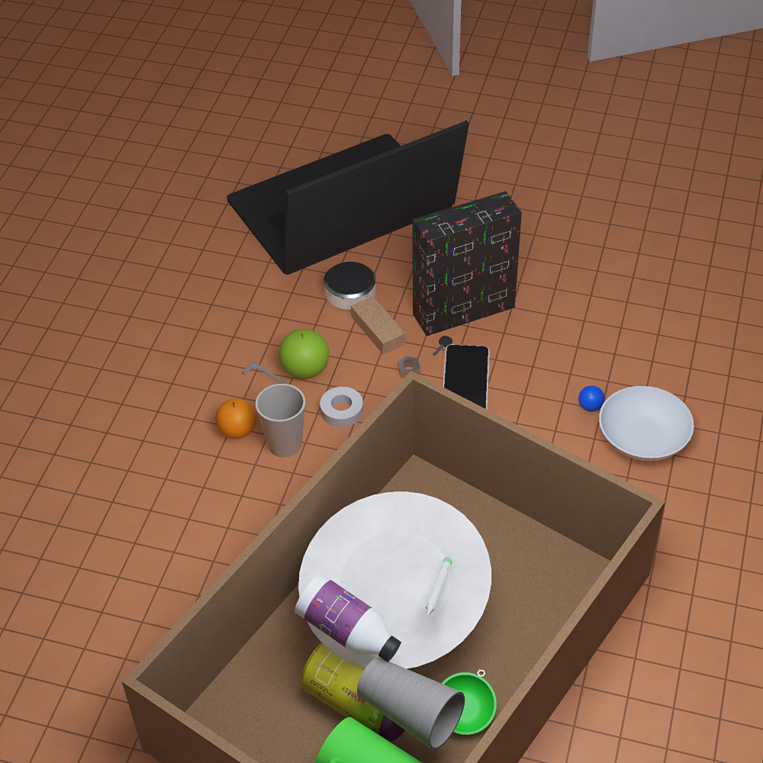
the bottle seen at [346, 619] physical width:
0.06 metres
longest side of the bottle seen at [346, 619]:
0.13 metres
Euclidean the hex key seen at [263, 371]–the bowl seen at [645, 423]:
0.59 metres
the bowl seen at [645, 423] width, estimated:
0.14 metres
